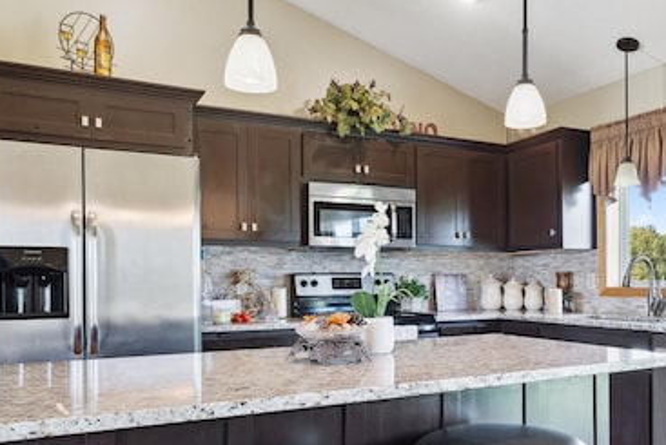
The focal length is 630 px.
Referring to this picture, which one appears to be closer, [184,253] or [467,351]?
[467,351]

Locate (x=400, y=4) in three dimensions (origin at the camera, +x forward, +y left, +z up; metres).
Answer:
(4.19, -0.45, 1.39)

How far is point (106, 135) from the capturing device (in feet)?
11.3

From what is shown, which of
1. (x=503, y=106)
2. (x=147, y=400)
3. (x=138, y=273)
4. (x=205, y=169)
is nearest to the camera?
(x=147, y=400)

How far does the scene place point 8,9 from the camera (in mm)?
3909

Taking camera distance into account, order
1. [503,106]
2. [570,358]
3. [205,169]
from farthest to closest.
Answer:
1. [503,106]
2. [205,169]
3. [570,358]

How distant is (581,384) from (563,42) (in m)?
2.75

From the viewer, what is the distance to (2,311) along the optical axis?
3073mm

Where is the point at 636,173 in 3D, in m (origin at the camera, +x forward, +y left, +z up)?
(3.62, -1.82, 0.30)

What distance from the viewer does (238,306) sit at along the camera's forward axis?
410 cm

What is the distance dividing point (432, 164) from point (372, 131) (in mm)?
532

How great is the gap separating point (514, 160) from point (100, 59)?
285 centimetres

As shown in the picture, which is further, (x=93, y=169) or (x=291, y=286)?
(x=291, y=286)

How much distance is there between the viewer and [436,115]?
494 centimetres

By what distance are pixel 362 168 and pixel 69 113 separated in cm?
178

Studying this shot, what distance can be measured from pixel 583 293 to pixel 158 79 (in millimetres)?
3199

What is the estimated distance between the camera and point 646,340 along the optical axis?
3113mm

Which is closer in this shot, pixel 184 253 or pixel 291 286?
pixel 184 253

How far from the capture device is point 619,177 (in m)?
3.60

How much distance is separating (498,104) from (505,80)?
38 cm

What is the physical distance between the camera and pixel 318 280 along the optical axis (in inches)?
176

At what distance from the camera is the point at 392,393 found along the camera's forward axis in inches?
54.6

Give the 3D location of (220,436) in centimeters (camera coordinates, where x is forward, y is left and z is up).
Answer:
(150, 26, -51)
